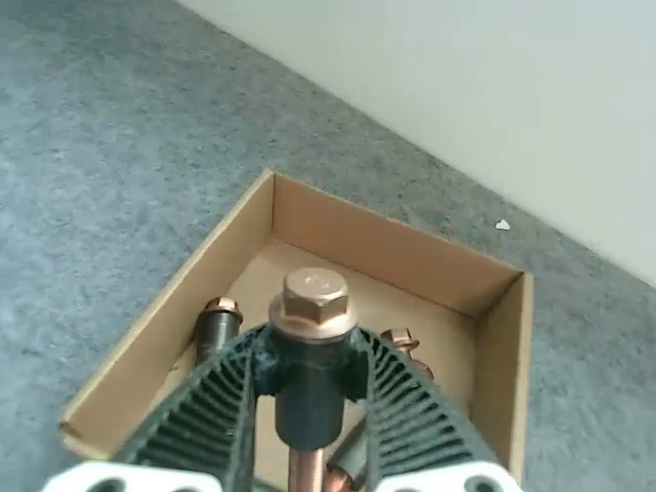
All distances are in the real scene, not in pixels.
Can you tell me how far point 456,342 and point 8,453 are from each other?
0.214 meters

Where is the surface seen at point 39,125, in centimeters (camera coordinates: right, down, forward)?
(-20.7, -8.3, 31.8)

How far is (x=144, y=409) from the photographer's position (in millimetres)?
203

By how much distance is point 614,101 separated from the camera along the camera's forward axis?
0.287m

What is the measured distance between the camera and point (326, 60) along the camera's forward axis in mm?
409

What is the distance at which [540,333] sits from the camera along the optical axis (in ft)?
0.914

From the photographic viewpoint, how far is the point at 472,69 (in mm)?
333

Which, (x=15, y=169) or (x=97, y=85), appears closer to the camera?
(x=15, y=169)

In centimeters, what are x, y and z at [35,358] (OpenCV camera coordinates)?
(-14.0, 5.1, 21.2)

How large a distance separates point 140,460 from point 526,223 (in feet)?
1.068

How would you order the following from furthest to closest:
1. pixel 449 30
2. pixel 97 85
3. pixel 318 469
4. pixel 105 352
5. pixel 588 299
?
pixel 97 85 > pixel 449 30 > pixel 588 299 > pixel 105 352 > pixel 318 469

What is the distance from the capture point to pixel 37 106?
13.06 inches

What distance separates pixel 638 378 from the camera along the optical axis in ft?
0.884

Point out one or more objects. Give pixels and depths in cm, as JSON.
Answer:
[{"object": "open cardboard box", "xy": [379, 246], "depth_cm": 25.9}, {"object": "sleeved bolt", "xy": [312, 308], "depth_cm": 10.1}]

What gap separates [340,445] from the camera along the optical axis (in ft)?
0.654

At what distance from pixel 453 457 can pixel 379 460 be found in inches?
0.50

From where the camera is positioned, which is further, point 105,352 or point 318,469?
point 105,352

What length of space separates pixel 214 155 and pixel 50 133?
4.27 inches
